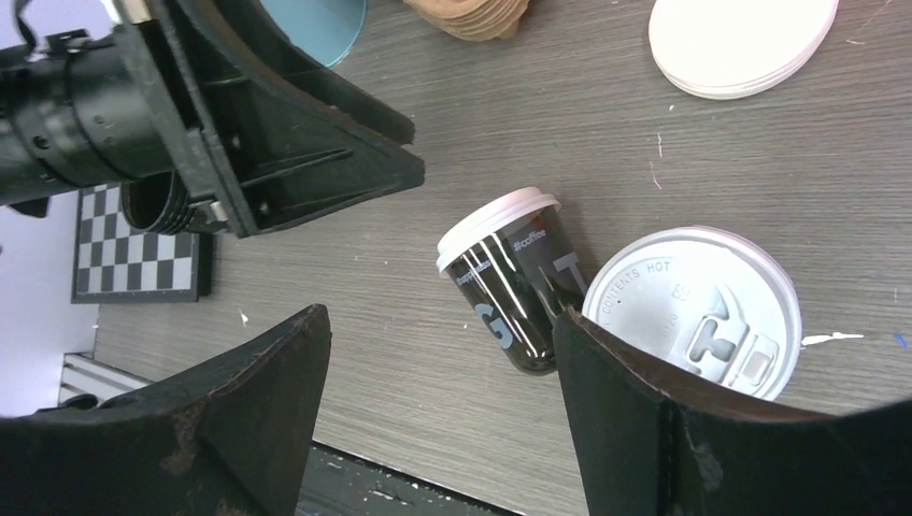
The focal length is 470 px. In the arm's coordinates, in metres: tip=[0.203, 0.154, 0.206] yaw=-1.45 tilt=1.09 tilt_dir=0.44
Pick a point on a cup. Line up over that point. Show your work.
Cup: at (508, 258)
Where the gripper would land: (591, 321)
Offset right in the picture ≈ -0.027 m
Offset up in the picture ≈ 0.036 m
Picture right, in the arm's axes = (cos(yaw), sin(yaw)) = (cos(-1.45), sin(-1.45)) = (0.121, -0.993)
Picture up, in the arm's axes = (-sin(yaw), cos(yaw)) = (0.993, 0.121)
Move = offset right × picture right + offset up × picture up = -0.027 × (0.121, -0.993) + 0.036 × (0.993, 0.121) = (0.032, 0.031) m
Target = tip + move = (0.203, 0.154) + (0.032, 0.031) = (0.235, 0.185) m
Length of the move = √(0.032² + 0.031²) = 0.045 m
Lined up before moving (within 0.02 m)? 0.045 ≥ 0.02, so no
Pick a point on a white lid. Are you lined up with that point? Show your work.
White lid: at (732, 45)
Where the gripper would land: (591, 321)
Offset right in the picture ≈ 0.094 m
Offset up in the picture ≈ 0.155 m
Picture right, in the arm's axes = (cos(yaw), sin(yaw)) = (cos(-1.45), sin(-1.45)) = (0.121, -0.993)
Picture up, in the arm's axes = (-sin(yaw), cos(yaw)) = (0.993, 0.121)
Move = offset right × picture right + offset up × picture up = 0.094 × (0.121, -0.993) + 0.155 × (0.993, 0.121) = (0.165, -0.075) m
Target = tip + move = (0.203, 0.154) + (0.165, -0.075) = (0.368, 0.079) m
Length of the move = √(0.165² + (-0.075)²) = 0.181 m
Lined up (within 0.02 m)? 0.181 ≥ 0.02, so no
